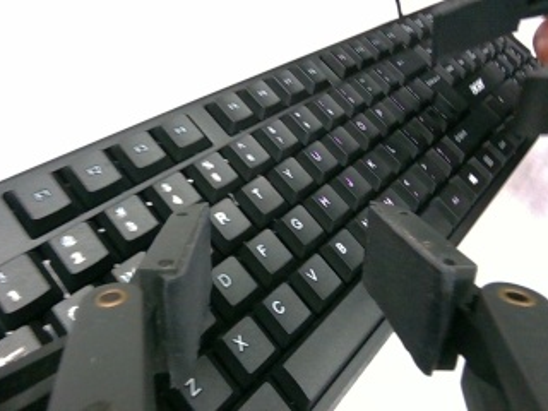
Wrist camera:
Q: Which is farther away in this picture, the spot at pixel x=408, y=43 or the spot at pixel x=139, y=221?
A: The spot at pixel x=408, y=43
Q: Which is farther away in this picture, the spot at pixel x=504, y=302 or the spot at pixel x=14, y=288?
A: The spot at pixel x=14, y=288
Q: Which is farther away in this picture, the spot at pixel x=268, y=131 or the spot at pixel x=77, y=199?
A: The spot at pixel x=268, y=131
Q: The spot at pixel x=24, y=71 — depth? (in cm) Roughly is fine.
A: Approximately 17 cm
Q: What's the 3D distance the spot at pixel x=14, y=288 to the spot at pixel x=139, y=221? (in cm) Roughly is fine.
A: Approximately 4 cm
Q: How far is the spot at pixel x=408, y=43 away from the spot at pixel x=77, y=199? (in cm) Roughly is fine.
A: Approximately 23 cm
